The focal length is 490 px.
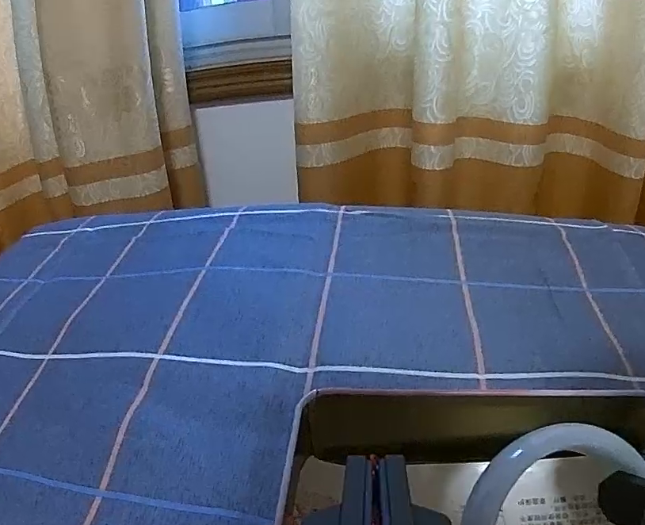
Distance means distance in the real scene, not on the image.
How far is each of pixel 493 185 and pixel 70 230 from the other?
1.867 feet

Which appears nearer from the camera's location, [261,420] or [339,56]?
[261,420]

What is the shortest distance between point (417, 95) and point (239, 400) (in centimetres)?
52.0

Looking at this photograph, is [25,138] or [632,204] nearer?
[632,204]

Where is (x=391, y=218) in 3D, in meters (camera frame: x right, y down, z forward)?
(0.055, -0.036, 0.395)

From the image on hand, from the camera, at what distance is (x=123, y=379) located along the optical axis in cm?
25.1

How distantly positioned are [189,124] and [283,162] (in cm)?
17.1

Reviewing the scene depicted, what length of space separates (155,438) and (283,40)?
28.25 inches

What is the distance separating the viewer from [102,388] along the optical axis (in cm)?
24.6

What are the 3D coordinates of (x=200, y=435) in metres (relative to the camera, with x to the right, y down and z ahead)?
(-0.059, 0.079, 0.214)

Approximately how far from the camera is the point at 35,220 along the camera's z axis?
2.613 ft

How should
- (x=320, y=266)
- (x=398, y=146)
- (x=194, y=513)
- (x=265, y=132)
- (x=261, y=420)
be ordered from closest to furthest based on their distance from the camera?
(x=194, y=513), (x=261, y=420), (x=320, y=266), (x=398, y=146), (x=265, y=132)

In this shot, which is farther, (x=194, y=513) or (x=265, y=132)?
(x=265, y=132)

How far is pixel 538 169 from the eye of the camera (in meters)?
0.68

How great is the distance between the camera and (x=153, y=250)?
38.3 cm

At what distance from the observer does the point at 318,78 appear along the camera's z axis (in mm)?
650

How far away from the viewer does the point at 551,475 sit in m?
0.17

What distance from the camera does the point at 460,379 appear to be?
0.780 feet

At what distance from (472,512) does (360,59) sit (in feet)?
2.17

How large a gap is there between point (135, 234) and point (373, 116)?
43.5cm

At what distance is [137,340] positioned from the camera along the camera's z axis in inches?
11.07

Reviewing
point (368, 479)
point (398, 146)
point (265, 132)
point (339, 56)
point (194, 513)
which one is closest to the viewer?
point (368, 479)

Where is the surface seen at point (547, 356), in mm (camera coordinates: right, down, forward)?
(126, 50, 247)
